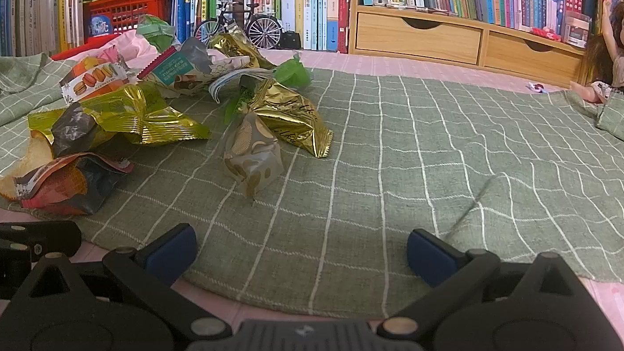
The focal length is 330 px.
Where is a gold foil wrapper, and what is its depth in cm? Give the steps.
Position in the image: (285, 110)
Opposite edges: (254, 96), (332, 139)
Size in pixels = √((332 − 254)² + (139 − 96)²) = 89 px
True size ≈ 6.5 cm
Distance = focal length × true size ÷ size in pixels = 330 × 6.5 ÷ 89 = 24.1 cm
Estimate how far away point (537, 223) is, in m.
0.157
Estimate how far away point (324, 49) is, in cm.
61.8
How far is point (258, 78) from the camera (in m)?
0.254
